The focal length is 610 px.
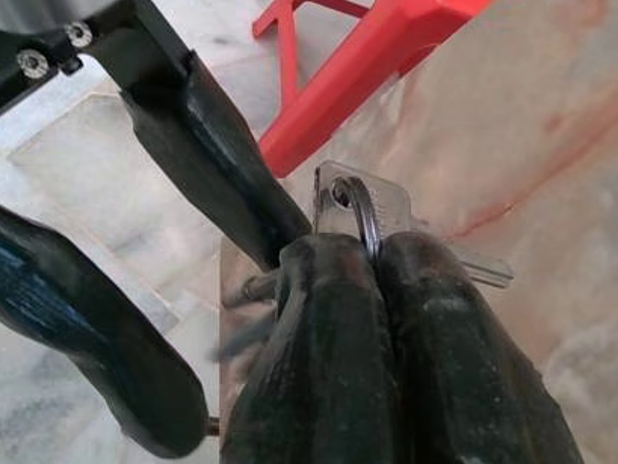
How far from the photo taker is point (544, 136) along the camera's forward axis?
0.322m

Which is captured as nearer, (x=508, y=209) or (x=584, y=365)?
(x=584, y=365)

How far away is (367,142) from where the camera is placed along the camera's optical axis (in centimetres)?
47.9

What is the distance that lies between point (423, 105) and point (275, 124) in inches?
23.48

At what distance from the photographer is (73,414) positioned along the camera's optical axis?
0.797 meters

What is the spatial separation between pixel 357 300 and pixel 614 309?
24.2 centimetres

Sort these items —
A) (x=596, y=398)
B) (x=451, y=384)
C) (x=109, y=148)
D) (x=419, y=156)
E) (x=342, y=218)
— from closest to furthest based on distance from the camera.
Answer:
(x=451, y=384)
(x=342, y=218)
(x=596, y=398)
(x=419, y=156)
(x=109, y=148)

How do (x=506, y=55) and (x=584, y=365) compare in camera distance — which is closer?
(x=584, y=365)

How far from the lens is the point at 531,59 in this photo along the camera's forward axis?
0.340 metres

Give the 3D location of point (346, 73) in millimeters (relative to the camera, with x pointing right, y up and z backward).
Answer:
(53, 221, -852)

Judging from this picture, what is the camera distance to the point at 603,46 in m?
0.298

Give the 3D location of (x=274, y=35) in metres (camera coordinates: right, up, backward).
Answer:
(-0.064, 0.369, -1.155)

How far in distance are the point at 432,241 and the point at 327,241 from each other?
15 mm

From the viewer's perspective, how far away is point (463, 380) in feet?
0.199

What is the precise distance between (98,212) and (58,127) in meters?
0.142

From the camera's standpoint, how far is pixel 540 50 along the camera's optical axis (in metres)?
0.335

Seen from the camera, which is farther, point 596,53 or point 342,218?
point 596,53

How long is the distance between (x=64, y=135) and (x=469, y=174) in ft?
2.381

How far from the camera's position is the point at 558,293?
0.298 metres

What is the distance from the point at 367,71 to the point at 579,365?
62.6cm

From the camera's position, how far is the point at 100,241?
89.1 cm

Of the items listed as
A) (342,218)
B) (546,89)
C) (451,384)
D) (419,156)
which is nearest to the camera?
(451,384)

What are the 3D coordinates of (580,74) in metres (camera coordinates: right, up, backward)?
(0.141, 0.082, -0.307)
